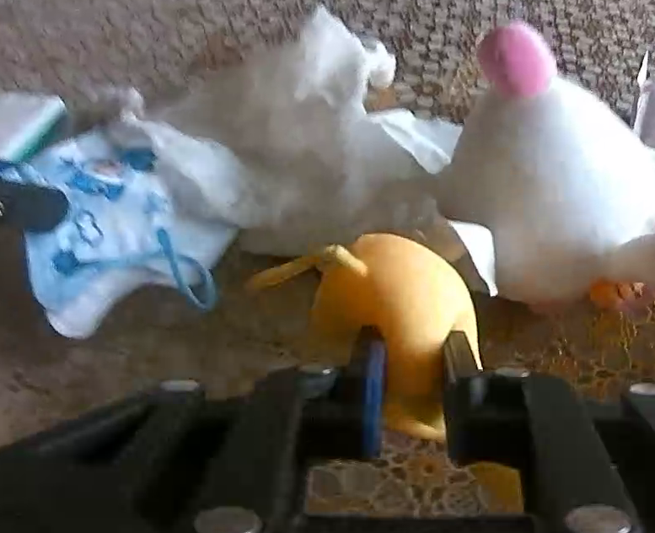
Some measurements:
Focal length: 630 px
* **the pink ear near (x=518, y=60) depth (from camera):** 209 millimeters
* **depth reading for the point at (x=381, y=144):** 268 millimeters
* **additional distance the mask near (x=110, y=229) beyond the yellow plush toy near (x=396, y=305):** 114 millimeters
* **depth reading for the point at (x=559, y=414):** 87 millimeters
* **depth to the point at (x=233, y=167):** 295 millimeters
* **viewer distance to the point at (x=178, y=214):** 279 millimeters
* **the point at (x=192, y=178) camera depth:** 278 millimeters
* **line length the pink ear near (x=518, y=60) to the yellow plush toy near (x=396, y=305):** 120 millimeters
